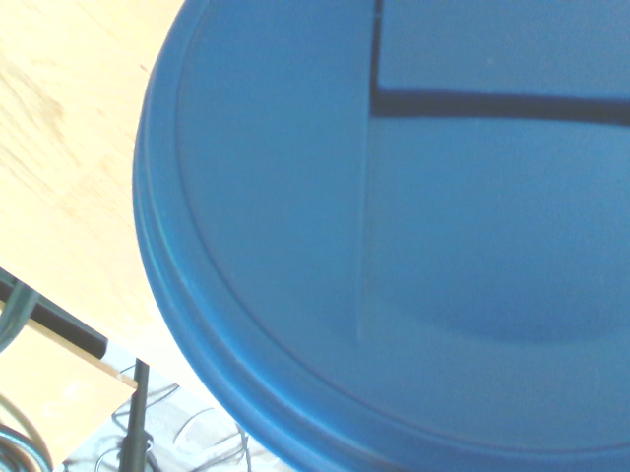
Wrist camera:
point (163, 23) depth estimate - 0.319 metres
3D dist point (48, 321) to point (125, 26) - 0.352 metres
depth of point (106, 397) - 0.604 metres
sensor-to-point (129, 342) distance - 0.417 metres
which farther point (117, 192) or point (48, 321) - point (48, 321)
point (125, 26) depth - 0.317 metres
